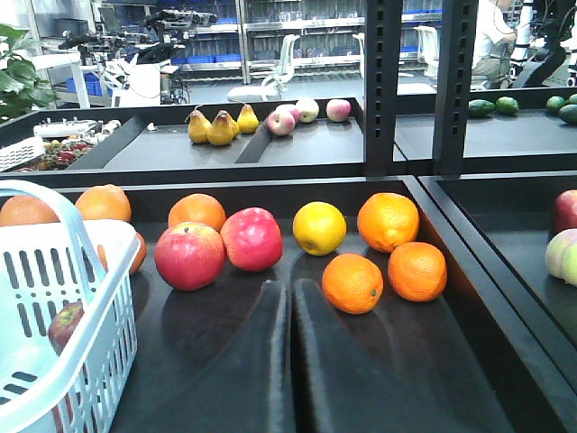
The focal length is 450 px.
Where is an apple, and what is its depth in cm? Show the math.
Position in the image: (251, 234)
Edge pixels: (242, 209), (263, 270)
Size in pixels = √((263 - 242)² + (270 - 209)²) = 65 px
True size ≈ 9.1 cm
Depth = focal length × true size / size in pixels = 450 × 9.1 / 65 = 63.0 cm
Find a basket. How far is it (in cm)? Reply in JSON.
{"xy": [85, 405], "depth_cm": 34.9}
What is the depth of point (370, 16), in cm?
72.3
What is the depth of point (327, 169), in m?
0.911
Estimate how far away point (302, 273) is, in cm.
65.7
